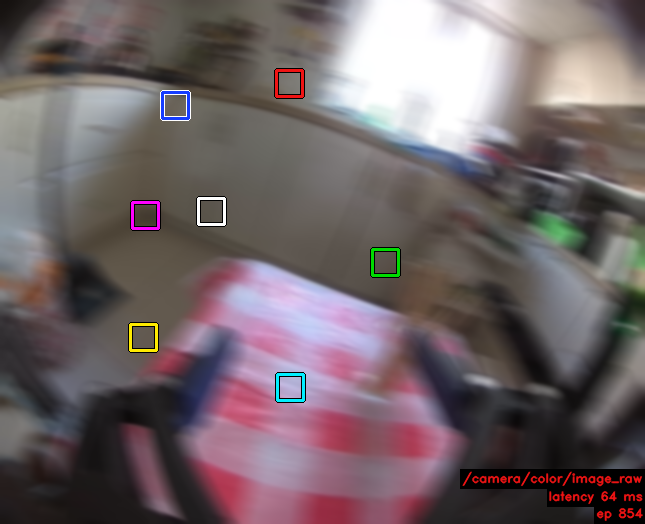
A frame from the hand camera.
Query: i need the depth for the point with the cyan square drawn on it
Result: 281 mm
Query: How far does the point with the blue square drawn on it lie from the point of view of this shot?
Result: 921 mm
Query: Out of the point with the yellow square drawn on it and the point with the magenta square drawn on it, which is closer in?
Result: the point with the yellow square drawn on it
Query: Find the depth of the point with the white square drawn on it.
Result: 1119 mm
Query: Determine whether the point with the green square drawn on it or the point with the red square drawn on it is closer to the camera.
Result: the point with the green square drawn on it
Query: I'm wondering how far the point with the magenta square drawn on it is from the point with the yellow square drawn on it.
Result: 851 mm
